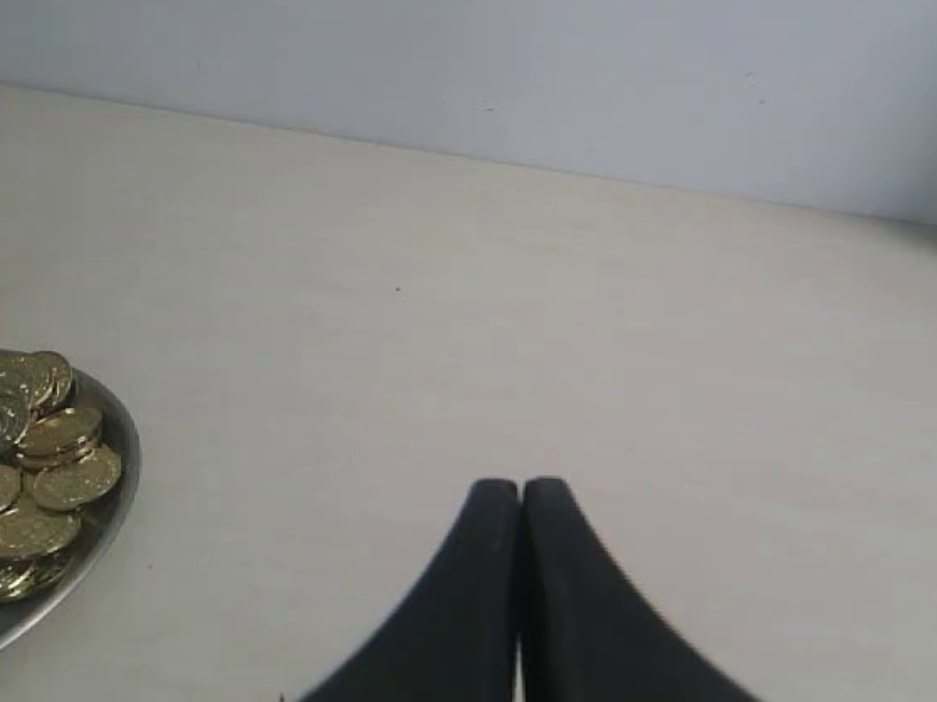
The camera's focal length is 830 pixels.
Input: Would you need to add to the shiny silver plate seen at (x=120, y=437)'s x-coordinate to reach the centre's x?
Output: Yes
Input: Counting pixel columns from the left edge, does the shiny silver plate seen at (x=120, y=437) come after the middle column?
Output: No
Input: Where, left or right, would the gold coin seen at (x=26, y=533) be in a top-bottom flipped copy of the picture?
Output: Left
